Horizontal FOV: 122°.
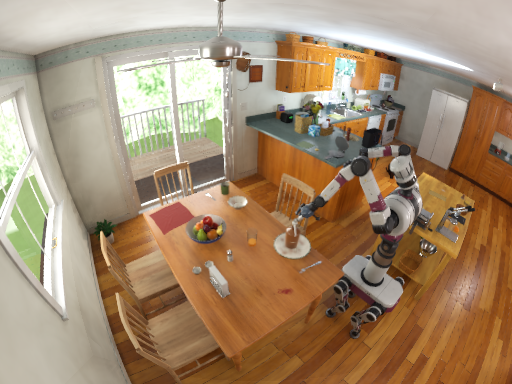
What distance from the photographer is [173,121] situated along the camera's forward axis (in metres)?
2.785

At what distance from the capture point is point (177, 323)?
140.1 cm

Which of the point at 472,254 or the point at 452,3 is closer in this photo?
the point at 452,3

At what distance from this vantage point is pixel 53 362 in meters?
0.566

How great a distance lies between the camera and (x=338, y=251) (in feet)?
8.488

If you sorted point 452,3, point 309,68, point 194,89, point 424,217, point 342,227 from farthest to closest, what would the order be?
1. point 194,89
2. point 309,68
3. point 342,227
4. point 424,217
5. point 452,3

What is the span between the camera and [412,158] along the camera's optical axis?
491.8 centimetres

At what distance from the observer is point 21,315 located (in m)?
0.526

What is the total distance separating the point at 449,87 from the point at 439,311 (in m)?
5.332

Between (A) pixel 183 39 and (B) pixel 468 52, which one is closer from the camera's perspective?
(B) pixel 468 52

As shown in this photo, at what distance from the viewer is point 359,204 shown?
334.9 cm

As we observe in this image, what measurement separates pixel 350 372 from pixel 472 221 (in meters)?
3.472

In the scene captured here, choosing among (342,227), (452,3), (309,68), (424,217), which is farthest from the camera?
(309,68)

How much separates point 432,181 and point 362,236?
1176 millimetres

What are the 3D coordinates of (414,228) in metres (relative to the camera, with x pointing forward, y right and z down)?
(1.789, 1.395, 0.321)

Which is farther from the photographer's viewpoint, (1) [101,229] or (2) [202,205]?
(1) [101,229]

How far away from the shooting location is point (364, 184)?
1.148 m

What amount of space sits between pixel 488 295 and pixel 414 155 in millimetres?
4120

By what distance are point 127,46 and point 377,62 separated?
4.743 metres

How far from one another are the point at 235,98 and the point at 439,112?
461.7 cm

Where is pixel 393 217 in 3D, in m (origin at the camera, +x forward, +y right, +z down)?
(1.160, 0.748, 0.139)

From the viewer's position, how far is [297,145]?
274.9cm

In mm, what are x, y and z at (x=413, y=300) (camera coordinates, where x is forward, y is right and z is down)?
(1950, 1633, 1125)
